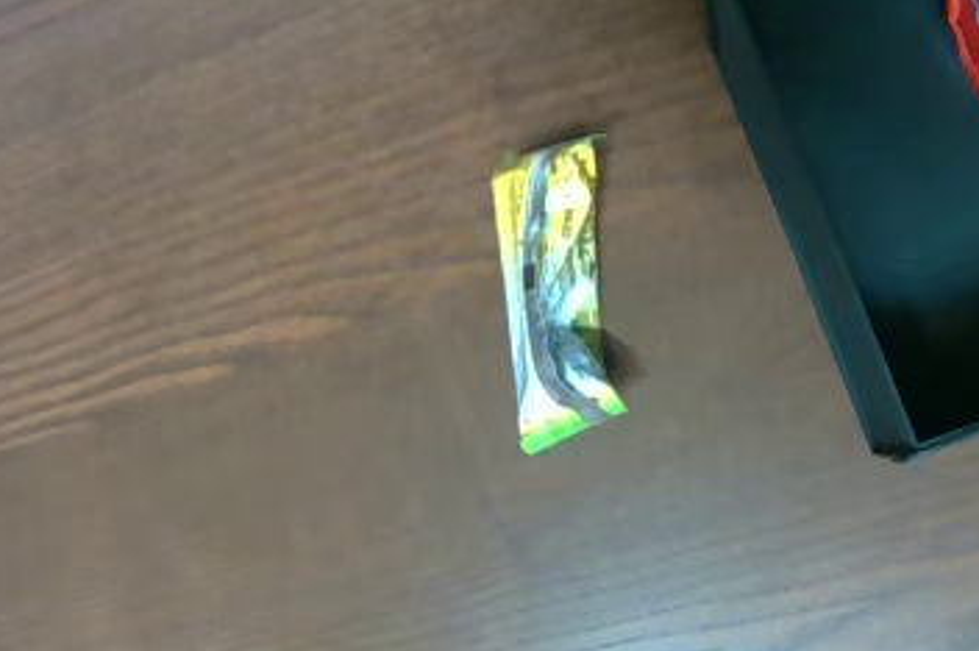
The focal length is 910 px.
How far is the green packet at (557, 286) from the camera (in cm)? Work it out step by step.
Real size ≈ 11.5 cm
Edges: (543, 147), (573, 435)
Apparent size = sqrt((573 - 543)^2 + (435 - 147)^2) = 290 px
Distance from the camera = focal length * real size / apparent size = 910 * 11.5 / 290 = 36.1 cm
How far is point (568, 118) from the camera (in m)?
0.382
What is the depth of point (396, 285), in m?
0.393
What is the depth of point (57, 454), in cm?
41.9
